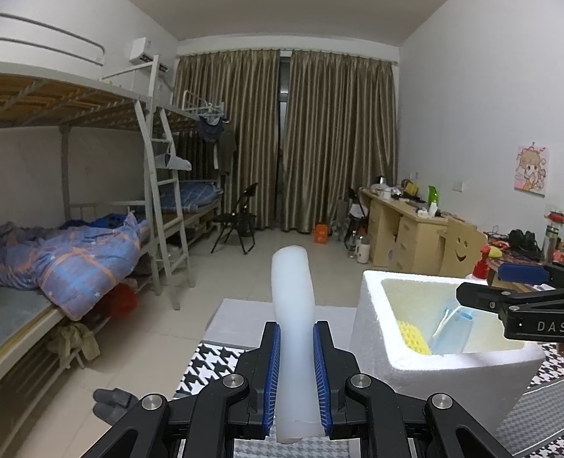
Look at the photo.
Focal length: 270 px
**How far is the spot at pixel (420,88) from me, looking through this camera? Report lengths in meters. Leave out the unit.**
2.68

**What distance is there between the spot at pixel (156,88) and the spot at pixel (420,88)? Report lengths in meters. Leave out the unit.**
3.47

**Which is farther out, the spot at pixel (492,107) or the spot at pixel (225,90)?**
spot at pixel (225,90)

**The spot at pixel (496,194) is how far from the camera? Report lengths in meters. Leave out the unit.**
1.46

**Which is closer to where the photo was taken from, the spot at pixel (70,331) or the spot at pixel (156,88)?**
spot at pixel (70,331)

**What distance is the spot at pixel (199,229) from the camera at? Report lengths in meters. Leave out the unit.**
3.22

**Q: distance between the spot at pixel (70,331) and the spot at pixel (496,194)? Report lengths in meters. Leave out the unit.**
2.85

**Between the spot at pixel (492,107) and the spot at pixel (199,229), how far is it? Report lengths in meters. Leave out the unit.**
3.30

